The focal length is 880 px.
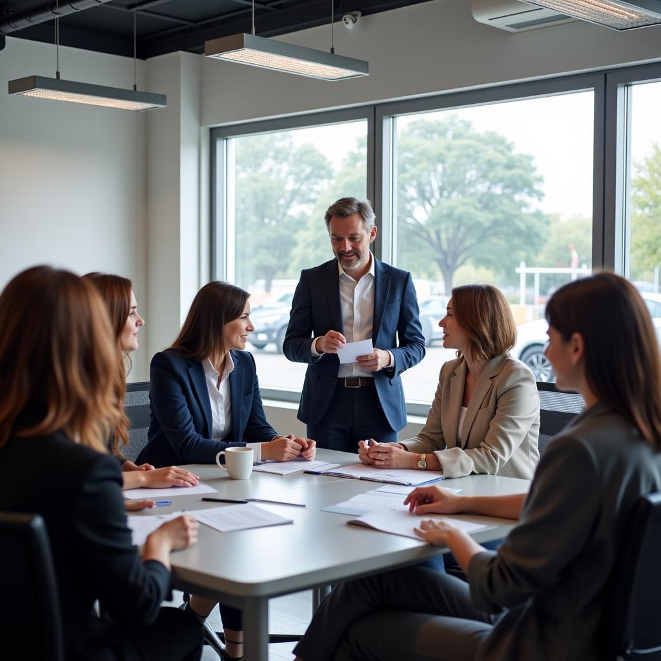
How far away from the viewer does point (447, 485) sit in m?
2.56

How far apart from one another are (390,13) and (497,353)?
2.86 metres

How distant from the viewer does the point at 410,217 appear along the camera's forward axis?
530 centimetres

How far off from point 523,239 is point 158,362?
245 cm

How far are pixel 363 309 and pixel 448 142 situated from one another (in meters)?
1.54

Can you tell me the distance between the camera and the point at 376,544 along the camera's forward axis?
1.94 metres

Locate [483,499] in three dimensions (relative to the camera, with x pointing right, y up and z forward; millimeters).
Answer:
(387, -427, 2229)

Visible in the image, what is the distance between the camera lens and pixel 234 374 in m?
3.18

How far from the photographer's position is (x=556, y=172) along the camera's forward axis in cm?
461

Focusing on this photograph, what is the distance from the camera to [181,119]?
6.13 m

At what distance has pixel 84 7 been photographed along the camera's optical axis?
4.73m

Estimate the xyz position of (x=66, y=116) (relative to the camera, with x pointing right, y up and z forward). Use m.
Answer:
(-1.79, 1.45, 5.97)

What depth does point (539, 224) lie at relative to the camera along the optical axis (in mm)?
4691

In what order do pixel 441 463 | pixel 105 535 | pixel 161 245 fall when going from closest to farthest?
pixel 105 535, pixel 441 463, pixel 161 245

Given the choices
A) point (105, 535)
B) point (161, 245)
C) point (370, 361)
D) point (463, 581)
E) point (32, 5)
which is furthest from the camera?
point (161, 245)

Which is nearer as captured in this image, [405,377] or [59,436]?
[59,436]

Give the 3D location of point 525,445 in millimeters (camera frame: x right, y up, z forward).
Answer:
(642, -379, 2895)

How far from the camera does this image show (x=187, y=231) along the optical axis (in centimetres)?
624

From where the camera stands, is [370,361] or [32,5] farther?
[32,5]

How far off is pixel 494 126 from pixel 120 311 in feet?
9.33

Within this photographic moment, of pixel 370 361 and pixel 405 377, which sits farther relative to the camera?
pixel 405 377

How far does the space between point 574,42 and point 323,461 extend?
102 inches

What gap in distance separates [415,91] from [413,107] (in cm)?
15
